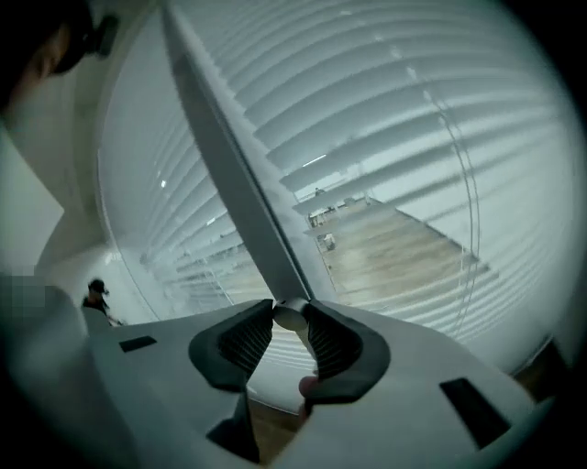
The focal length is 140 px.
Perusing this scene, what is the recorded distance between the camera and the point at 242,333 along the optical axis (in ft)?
0.23

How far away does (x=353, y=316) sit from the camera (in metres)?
0.07

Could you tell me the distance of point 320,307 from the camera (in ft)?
0.30

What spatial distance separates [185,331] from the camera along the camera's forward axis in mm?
51

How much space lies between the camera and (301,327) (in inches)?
4.00

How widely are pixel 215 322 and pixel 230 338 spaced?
0.041ft

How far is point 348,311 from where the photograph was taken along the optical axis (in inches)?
3.15

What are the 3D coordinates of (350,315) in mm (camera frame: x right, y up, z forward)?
(37, -52, 75)

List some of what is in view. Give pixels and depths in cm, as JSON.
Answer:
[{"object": "wand", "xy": [290, 315], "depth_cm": 10.1}]

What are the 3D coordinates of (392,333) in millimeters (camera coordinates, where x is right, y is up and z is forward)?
(50, -51, 51)

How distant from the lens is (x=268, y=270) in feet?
0.41

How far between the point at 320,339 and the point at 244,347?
0.176 ft

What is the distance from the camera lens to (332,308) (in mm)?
88
